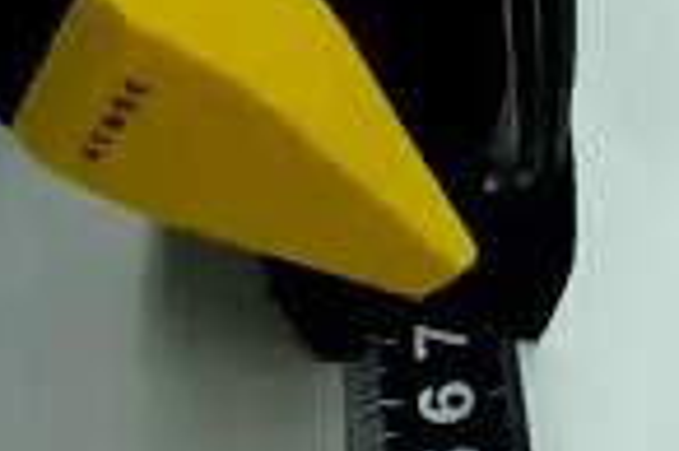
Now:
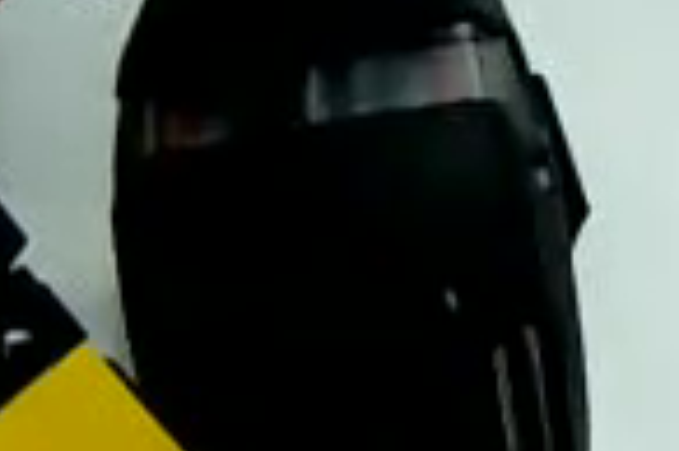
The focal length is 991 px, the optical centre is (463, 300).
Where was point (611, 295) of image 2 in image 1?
[624, 21]
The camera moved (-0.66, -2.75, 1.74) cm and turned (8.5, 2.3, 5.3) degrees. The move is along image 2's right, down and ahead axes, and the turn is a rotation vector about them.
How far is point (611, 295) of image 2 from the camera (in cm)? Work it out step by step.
Match in image 1: (624, 21)
Lens distortion: too large to triangulate
Depth ≈ 17.5 cm
